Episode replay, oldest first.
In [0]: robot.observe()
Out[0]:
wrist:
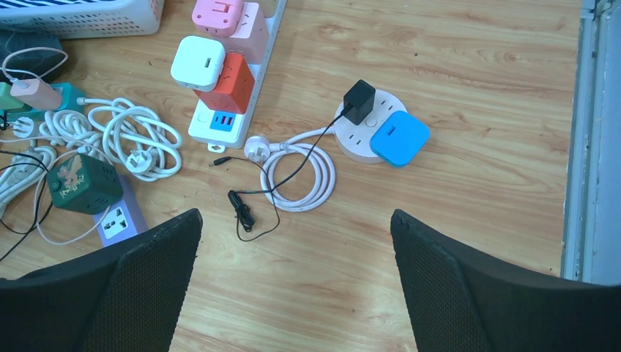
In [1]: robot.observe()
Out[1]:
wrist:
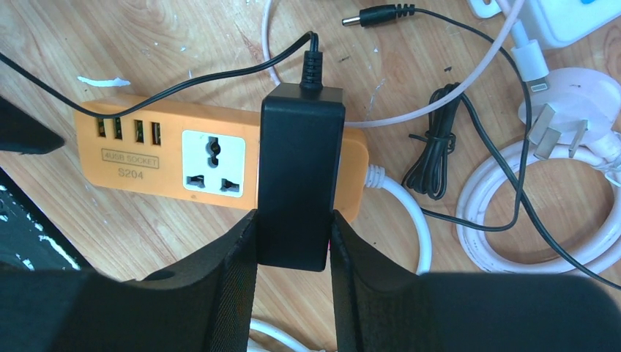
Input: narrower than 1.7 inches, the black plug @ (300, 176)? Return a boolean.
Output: true
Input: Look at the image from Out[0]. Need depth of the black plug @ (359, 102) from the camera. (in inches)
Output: 15.0
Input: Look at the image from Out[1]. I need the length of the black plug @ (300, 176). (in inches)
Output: 3.6
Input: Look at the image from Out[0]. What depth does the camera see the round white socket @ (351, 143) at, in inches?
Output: 16.6
